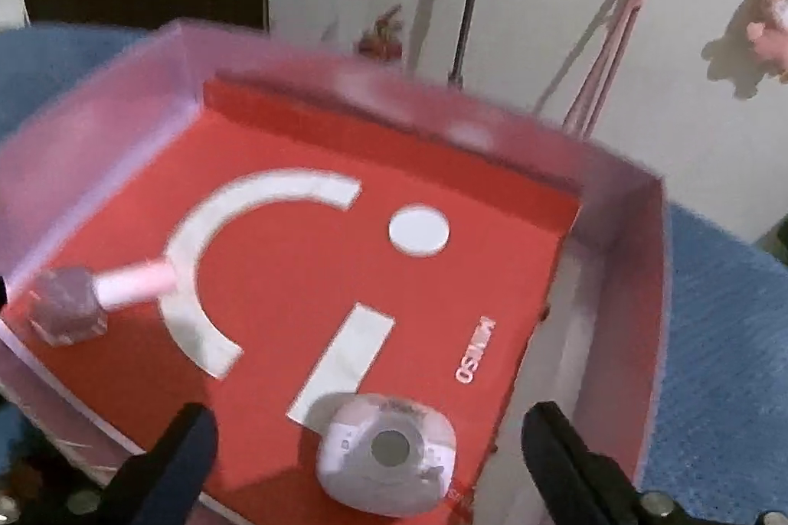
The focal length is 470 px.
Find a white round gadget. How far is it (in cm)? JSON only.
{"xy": [386, 459], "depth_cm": 16.0}
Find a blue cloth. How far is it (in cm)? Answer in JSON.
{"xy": [743, 435], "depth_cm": 19.2}
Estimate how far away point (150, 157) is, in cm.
28.0
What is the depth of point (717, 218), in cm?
115.8
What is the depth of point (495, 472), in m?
0.183
